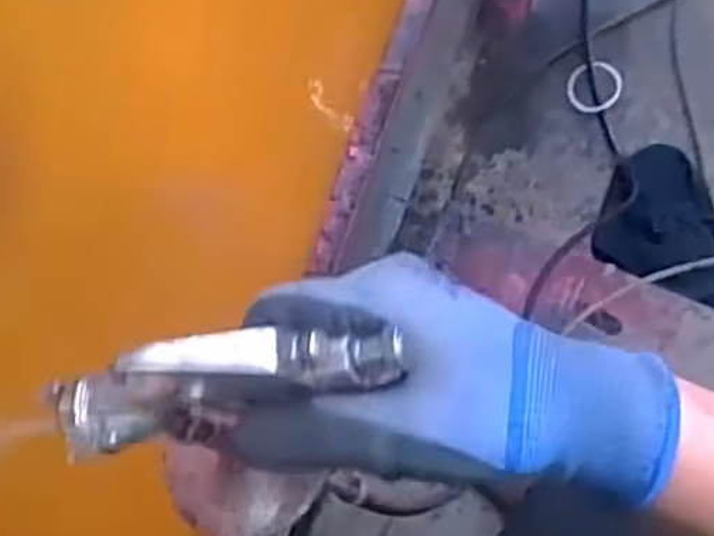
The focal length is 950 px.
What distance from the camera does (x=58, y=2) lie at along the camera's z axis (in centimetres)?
123.2

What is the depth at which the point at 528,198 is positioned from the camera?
1499mm

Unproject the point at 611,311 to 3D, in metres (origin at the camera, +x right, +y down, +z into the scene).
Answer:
(0.376, 0.065, 1.380)

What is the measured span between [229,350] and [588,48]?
1.28 metres

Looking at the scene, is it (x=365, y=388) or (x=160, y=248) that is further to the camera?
(x=160, y=248)

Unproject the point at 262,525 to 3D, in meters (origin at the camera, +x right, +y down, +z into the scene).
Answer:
(-0.040, 0.109, 0.403)

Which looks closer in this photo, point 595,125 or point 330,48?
point 330,48

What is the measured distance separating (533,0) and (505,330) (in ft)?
4.15

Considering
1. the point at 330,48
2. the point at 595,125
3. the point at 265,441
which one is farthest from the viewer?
the point at 595,125

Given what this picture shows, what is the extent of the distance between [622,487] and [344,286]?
0.409ft

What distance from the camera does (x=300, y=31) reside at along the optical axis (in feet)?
3.94

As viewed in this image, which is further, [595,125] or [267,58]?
[595,125]

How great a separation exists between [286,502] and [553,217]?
1139mm

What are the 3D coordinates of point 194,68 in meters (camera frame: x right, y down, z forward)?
(-0.206, -0.254, 1.240)

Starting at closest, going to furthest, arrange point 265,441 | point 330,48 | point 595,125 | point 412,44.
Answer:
point 265,441 < point 412,44 < point 330,48 < point 595,125

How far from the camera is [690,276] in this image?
1.42m

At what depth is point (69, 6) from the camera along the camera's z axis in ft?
4.05

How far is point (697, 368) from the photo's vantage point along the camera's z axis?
1.36 m

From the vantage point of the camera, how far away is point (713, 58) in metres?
1.46

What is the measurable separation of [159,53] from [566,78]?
622 millimetres

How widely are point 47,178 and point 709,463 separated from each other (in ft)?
3.49

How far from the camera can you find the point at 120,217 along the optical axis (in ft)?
4.14

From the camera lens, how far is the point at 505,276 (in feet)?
4.59
